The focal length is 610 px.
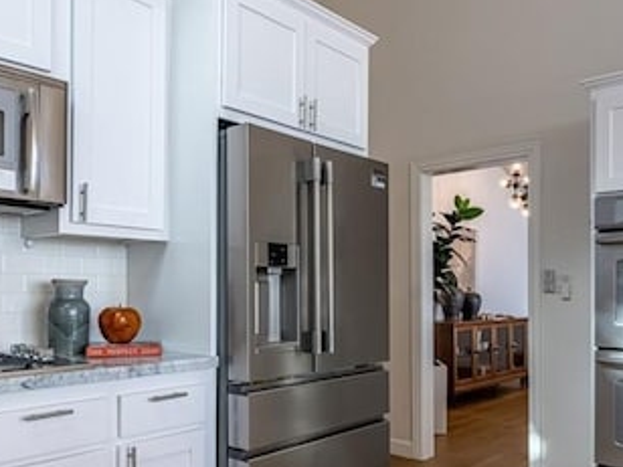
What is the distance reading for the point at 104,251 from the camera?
271 centimetres

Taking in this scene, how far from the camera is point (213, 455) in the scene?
2297 millimetres

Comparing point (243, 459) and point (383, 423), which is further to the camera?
point (383, 423)

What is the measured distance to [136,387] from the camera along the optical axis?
6.84ft

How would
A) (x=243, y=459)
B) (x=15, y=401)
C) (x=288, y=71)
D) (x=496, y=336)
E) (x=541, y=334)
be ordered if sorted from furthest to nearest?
(x=496, y=336), (x=541, y=334), (x=288, y=71), (x=243, y=459), (x=15, y=401)

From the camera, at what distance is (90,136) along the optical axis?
7.76 ft

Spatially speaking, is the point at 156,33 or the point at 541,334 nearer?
the point at 156,33

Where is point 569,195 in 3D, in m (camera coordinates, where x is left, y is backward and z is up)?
(-1.53, -3.71, 0.21)

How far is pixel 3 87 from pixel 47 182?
332 millimetres

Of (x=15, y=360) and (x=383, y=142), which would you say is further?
(x=383, y=142)

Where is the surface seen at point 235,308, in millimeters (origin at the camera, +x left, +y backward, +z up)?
(289, -2309, -291)

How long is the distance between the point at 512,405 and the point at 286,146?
191 inches

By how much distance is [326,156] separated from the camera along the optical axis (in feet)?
8.67

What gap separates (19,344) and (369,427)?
1544 millimetres

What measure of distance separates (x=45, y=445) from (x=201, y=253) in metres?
0.90

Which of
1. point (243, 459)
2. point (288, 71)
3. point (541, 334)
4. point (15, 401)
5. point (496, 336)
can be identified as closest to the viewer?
point (15, 401)

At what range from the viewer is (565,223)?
3.71m

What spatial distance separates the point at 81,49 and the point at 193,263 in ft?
2.92

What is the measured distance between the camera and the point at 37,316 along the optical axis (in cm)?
248

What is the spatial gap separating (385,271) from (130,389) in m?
1.36

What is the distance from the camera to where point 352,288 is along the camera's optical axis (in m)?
2.74

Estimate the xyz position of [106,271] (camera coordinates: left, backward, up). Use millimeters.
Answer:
(911, -2713, -180)

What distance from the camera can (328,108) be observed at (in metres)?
2.98
